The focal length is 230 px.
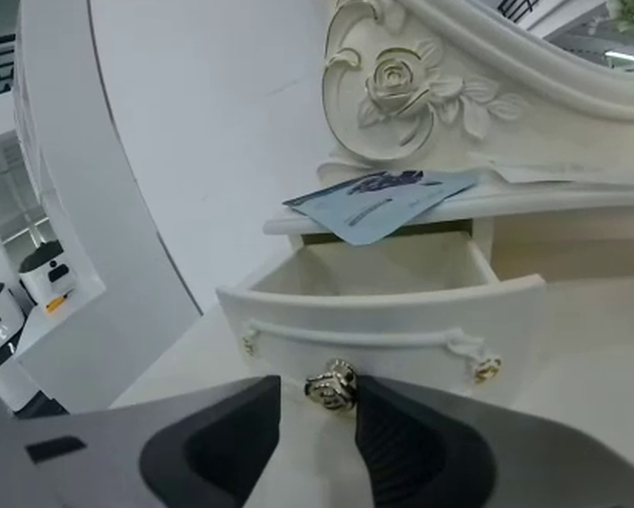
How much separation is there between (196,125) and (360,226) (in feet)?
1.598

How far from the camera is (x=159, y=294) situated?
0.721 metres

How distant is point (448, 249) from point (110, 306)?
33.99 inches

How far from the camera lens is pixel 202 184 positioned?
0.510 metres

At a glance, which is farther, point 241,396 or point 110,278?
point 110,278

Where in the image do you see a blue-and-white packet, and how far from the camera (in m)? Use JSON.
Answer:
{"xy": [378, 201], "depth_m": 0.150}

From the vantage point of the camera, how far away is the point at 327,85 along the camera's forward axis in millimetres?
224

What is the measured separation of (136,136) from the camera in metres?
0.541

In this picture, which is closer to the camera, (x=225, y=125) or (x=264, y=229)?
(x=264, y=229)

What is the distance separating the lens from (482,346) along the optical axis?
8.9cm

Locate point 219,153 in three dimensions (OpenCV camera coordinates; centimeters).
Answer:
(-20.1, -20.9, 44.2)

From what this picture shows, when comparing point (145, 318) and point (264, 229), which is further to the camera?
point (145, 318)

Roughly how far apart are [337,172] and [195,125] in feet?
1.233

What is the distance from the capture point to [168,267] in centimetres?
75.5

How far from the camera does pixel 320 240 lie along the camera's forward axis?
199mm

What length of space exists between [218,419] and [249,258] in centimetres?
51.7

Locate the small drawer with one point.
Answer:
[386, 323]

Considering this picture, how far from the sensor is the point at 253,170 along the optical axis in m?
0.426

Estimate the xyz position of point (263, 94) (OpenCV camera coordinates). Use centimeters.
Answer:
(-8.9, -26.7, 34.3)
